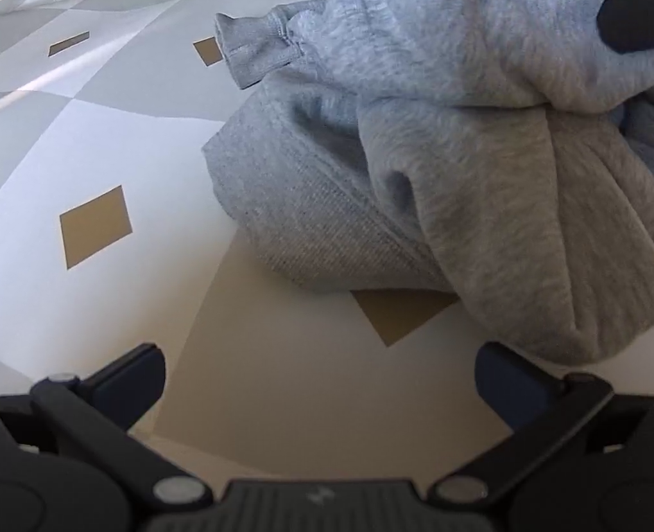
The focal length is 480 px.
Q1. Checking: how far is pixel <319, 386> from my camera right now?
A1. Looks like 7.6 inches.

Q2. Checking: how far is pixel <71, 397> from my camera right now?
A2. Looks like 3.4 inches.

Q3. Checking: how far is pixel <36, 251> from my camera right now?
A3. Looks like 9.4 inches.

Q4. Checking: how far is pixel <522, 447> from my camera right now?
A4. Looks like 2.7 inches.

